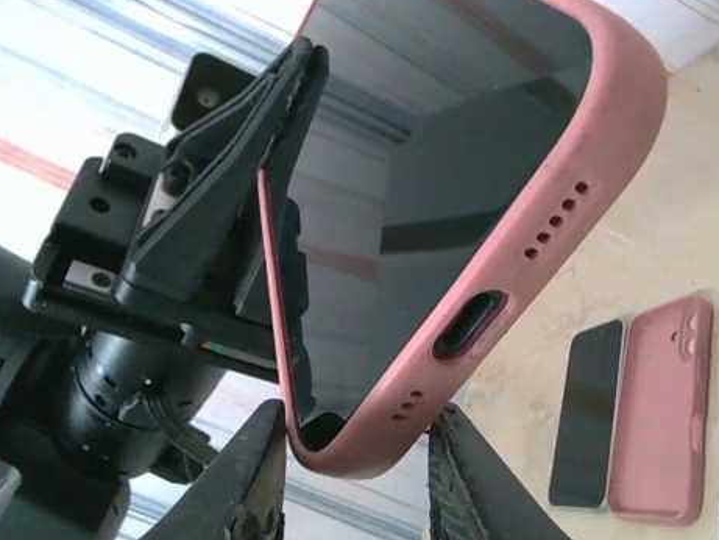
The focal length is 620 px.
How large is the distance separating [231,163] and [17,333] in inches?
5.10

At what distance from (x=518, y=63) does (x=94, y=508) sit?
0.800 ft

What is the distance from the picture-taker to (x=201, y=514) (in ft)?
0.229

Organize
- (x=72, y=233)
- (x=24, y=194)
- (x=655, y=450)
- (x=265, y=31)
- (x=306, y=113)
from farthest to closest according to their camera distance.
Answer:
(x=265, y=31)
(x=24, y=194)
(x=655, y=450)
(x=72, y=233)
(x=306, y=113)

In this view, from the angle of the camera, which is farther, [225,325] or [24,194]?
[24,194]

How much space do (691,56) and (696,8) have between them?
6.0 centimetres

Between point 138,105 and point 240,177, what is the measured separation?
68.2 centimetres

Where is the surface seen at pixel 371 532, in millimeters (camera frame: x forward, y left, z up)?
(747, -15, -309)

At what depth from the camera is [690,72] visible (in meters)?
0.564

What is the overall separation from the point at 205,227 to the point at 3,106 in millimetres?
707

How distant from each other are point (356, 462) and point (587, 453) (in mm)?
438

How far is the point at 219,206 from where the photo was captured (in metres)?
0.169

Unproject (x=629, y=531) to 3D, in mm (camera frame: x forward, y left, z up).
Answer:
(411, -176, -169)

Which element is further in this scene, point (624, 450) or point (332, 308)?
point (624, 450)

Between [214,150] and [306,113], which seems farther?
[214,150]

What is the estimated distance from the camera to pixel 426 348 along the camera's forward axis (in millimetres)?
72

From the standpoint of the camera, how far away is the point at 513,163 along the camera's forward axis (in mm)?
67

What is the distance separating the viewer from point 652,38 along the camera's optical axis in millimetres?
563

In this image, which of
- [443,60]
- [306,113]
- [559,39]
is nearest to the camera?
[559,39]

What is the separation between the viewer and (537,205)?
64mm

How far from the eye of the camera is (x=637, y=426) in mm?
437

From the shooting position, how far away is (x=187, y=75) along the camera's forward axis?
0.244 meters

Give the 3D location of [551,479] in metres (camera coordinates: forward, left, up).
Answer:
(0.500, -0.152, -0.166)
